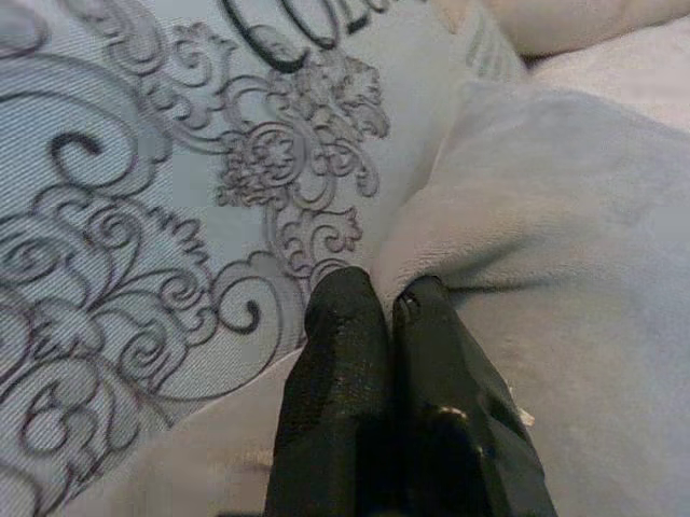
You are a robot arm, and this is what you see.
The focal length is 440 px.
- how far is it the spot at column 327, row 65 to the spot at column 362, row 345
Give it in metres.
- 0.202 m.
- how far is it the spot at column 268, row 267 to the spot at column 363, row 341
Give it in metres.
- 0.119 m.
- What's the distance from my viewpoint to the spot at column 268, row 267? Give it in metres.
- 0.182 m.
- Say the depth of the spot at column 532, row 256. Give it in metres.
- 0.096 m.
